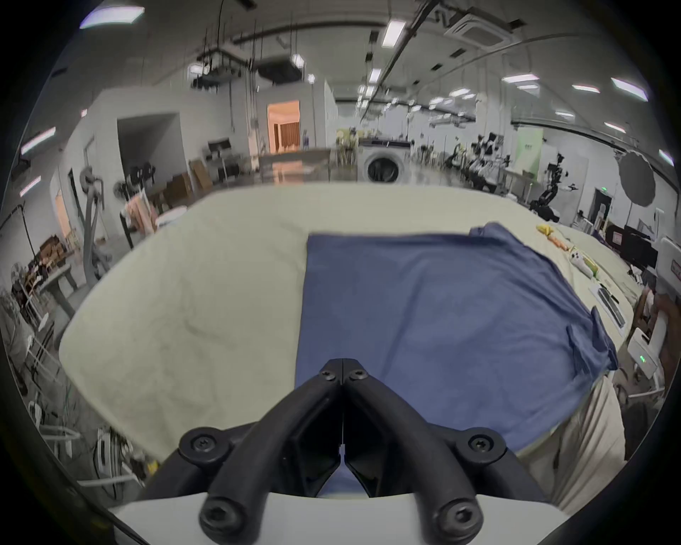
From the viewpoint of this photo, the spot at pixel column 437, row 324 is 26.9 cm away.
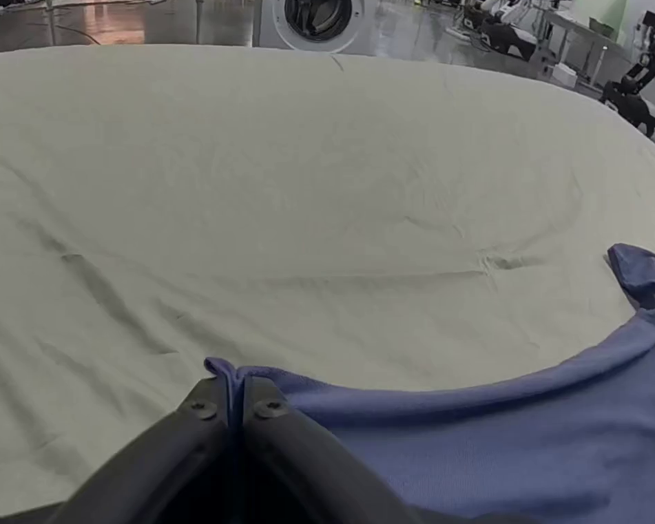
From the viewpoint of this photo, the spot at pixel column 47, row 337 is 20.8 cm away.
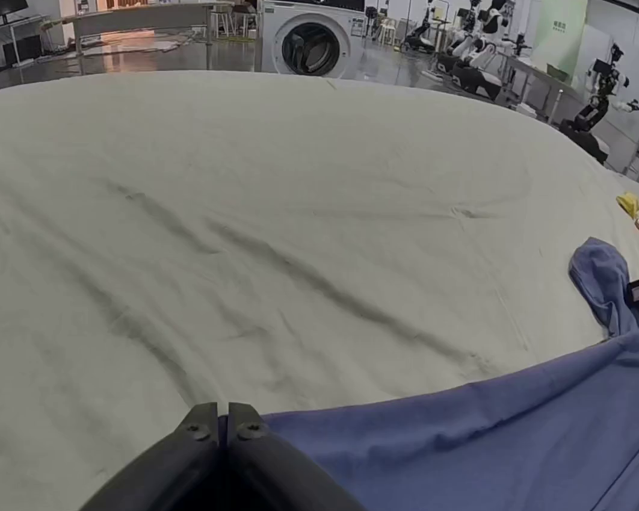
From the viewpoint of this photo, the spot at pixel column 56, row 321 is 18.2 cm away.
